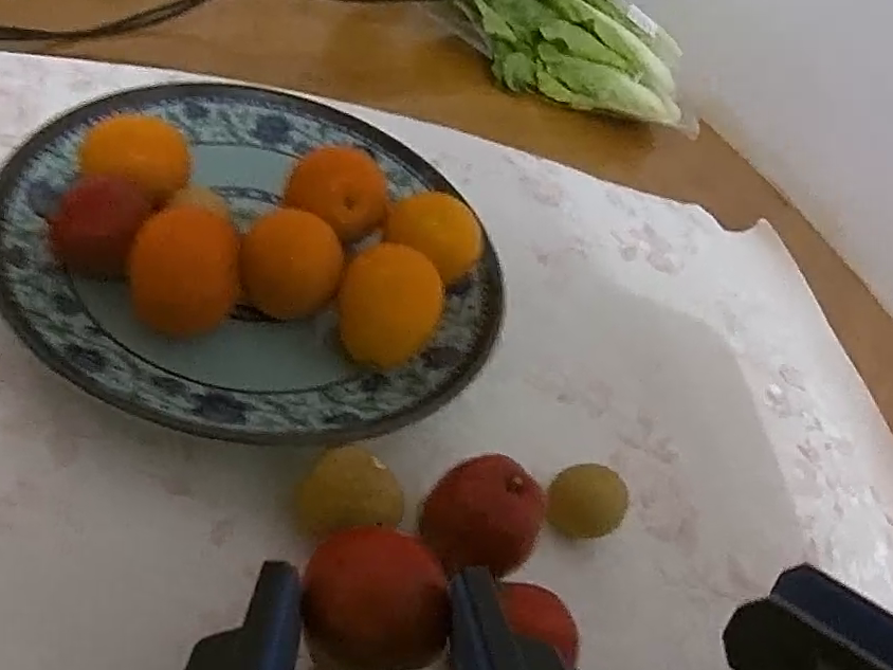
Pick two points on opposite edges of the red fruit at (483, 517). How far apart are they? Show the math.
Real span ~ 2.9 cm
Edges: (443, 477), (525, 559)
Apparent span = sqrt((525 - 443)**2 + (559 - 477)**2) = 116 px
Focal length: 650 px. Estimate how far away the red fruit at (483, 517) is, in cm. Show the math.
Depth = focal length * real span / apparent span = 650 * 2.9 / 116 = 16.2 cm
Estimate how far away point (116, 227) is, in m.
0.166
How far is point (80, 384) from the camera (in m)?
0.144
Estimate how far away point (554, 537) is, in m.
0.191
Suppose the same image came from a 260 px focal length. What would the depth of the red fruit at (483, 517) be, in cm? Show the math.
Depth = focal length * real span / apparent span = 260 * 2.9 / 116 = 6.5 cm
